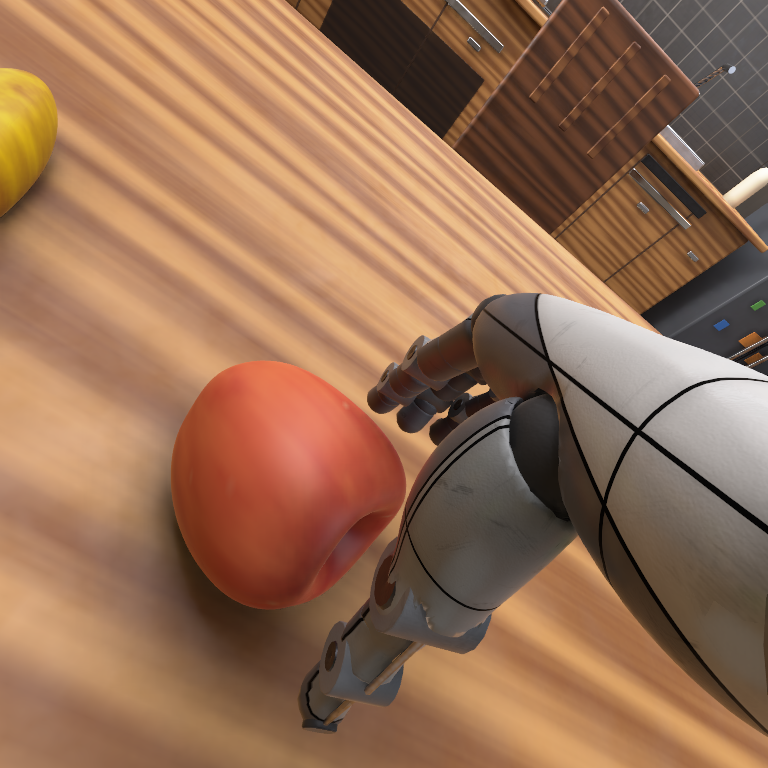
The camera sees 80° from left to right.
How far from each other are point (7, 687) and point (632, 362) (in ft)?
0.66

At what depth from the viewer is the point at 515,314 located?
11.2 cm

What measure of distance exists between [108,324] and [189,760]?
18.9 cm

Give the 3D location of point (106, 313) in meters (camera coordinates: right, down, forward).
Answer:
(-0.141, -0.036, 0.231)

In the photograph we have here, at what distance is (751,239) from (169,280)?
10.460 ft

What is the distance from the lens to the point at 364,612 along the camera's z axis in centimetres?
11.9

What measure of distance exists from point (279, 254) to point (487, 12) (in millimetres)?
2668

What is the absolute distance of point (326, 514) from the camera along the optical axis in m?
0.15

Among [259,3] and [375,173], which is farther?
[259,3]

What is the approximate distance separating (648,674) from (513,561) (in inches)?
12.79

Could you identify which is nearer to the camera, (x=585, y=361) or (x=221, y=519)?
(x=585, y=361)

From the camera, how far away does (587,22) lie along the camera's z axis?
127.9 centimetres

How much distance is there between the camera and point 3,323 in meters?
0.20

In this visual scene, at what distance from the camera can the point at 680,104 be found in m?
1.34

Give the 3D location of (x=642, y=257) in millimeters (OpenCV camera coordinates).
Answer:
(1607, -786, 2831)

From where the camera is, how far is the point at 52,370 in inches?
7.93

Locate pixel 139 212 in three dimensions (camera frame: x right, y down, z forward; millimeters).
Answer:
(-150, -105, 279)

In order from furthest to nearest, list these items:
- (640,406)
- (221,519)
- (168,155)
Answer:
(168,155) > (221,519) > (640,406)

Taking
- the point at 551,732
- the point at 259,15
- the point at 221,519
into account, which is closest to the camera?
the point at 221,519

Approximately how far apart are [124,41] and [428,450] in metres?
0.40

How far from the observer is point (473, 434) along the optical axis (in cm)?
9.0

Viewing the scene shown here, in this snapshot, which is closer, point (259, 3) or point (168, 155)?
point (168, 155)

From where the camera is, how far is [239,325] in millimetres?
276
